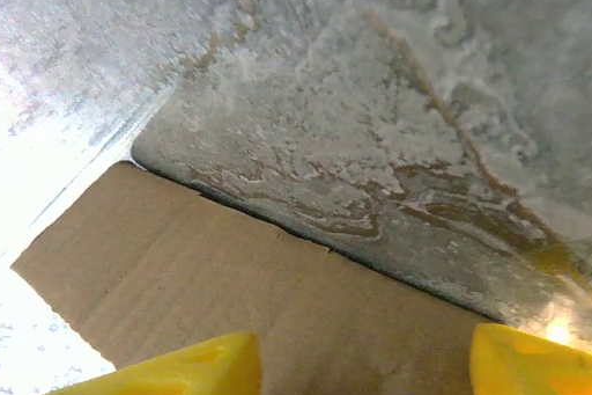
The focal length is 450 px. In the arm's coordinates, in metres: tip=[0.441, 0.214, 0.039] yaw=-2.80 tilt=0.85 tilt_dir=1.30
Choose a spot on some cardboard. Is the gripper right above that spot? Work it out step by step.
Cardboard: at (155, 270)
Spot straight below the gripper: (416, 265)
Gap right in the picture ≈ -0.068 m
Gap up in the picture ≈ -0.035 m
Picture right, in the arm's axes = (cos(yaw), sin(yaw)) = (cos(-2.80), sin(-2.80)) = (-0.942, -0.335)
Picture up, in the arm's axes = (-sin(yaw), cos(yaw)) = (0.335, -0.942)
Move = gap right × picture right + gap up × picture up = -0.068 × (-0.942, -0.335) + (-0.035) × (0.335, -0.942) = (0.052, 0.056) m
New position = tip + move = (0.441, 0.214) + (0.052, 0.056) = (0.493, 0.270) m
Length of the move = √(0.052² + 0.056²) = 0.076 m
Lined up (within 0.02 m)? 0.076 ≥ 0.02, so no
